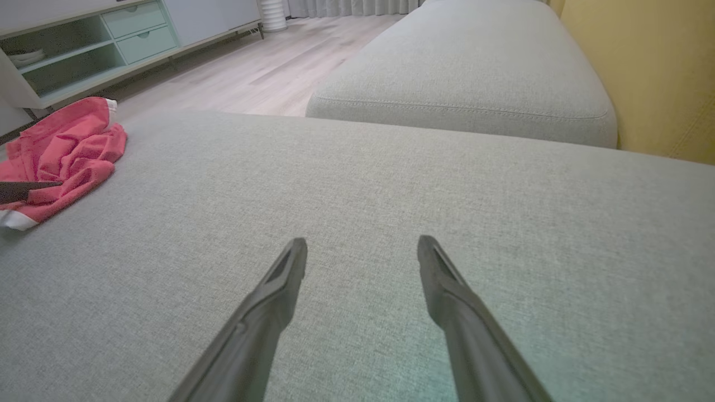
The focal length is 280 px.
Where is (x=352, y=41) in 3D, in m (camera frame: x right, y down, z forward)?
(-0.045, -1.531, 2.283)

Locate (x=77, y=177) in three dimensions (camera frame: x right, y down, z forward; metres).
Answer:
(-0.296, -0.049, 0.278)

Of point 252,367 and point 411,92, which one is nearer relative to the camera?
point 252,367

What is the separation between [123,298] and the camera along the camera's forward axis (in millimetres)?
181

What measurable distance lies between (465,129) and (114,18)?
2280 millimetres

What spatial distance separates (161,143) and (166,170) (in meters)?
0.095

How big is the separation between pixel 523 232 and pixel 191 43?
107.09 inches

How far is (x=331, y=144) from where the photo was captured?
1.000 feet

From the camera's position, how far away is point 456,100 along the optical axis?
1.484 feet

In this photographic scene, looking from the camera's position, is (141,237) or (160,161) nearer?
(141,237)

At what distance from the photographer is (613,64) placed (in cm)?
49.5

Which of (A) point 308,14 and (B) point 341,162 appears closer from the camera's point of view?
(B) point 341,162

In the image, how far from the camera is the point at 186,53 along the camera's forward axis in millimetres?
2246

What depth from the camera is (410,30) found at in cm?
73.4

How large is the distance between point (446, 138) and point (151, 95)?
2177 mm

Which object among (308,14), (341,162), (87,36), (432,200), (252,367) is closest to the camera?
(252,367)

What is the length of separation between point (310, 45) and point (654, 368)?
2.741 metres

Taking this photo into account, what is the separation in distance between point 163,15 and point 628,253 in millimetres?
2672

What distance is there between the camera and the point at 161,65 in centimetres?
219.9

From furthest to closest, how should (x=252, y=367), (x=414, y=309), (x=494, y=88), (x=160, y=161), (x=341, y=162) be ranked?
(x=494, y=88), (x=160, y=161), (x=341, y=162), (x=414, y=309), (x=252, y=367)

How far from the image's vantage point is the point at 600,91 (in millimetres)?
443

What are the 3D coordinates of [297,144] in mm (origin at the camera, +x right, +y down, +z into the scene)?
(-69, -90, 311)

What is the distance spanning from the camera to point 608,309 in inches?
5.53
